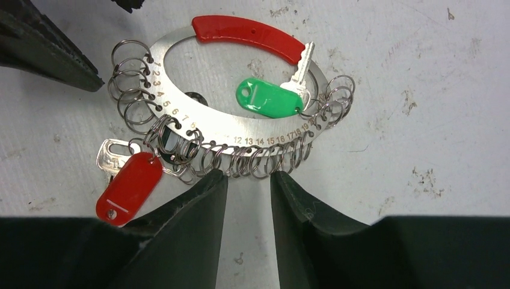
Left or right: which way must the jaws travel to line up with the red-headed key near 122,198?
Left.
Left or right: which way must the jaws travel to line up with the green key near 263,97?
Right.
